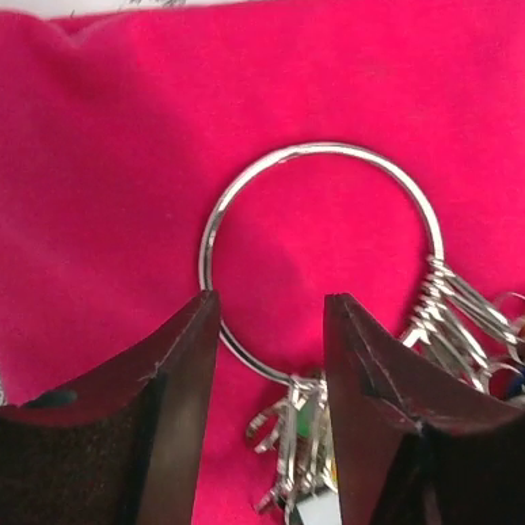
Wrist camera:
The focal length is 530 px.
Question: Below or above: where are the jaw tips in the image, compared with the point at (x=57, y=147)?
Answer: below

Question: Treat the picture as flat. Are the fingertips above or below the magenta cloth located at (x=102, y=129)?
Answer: below

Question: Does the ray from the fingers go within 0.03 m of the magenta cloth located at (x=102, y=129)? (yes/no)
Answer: no

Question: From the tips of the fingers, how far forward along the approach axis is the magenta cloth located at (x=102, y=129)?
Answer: 0.044 m

